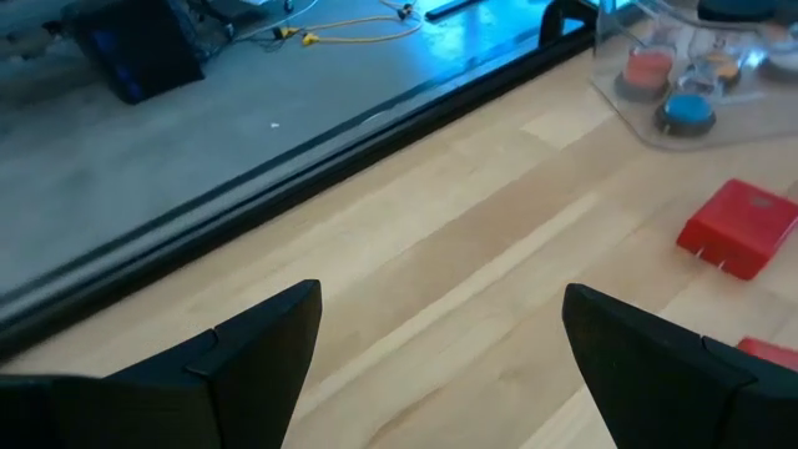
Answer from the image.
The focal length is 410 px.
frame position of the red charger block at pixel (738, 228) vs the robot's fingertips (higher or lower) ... higher
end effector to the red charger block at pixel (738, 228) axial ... 13.6 centimetres
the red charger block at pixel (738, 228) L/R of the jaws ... right
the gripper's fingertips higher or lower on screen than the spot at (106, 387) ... higher
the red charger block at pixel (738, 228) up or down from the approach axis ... down
